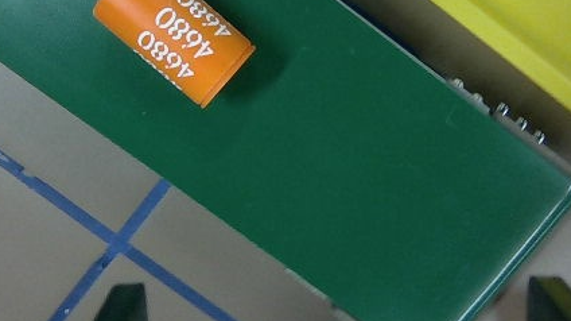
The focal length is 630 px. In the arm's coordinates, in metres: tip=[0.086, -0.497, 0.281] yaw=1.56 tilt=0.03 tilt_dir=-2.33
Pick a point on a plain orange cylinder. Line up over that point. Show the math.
Plain orange cylinder: at (147, 7)
Where the gripper would land: (315, 130)
Gap right in the picture: about -0.089 m
Gap up in the picture: about 0.076 m
Picture right, in the arm's axes = (cos(yaw), sin(yaw)) = (cos(1.56), sin(1.56)) = (0.011, 1.000)
Picture up, in the arm's axes = (-sin(yaw), cos(yaw)) = (-1.000, 0.011)
Move = gap right * picture right + gap up * picture up = -0.089 * (0.011, 1.000) + 0.076 * (-1.000, 0.011) = (-0.077, -0.088) m
Target = tip + move = (0.086, -0.497) + (-0.077, -0.088) = (0.009, -0.585) m
Length of the move = sqrt((-0.077)^2 + (-0.088)^2) = 0.117 m
Already lined up (within 0.02 m)? 0.117 >= 0.02, so no
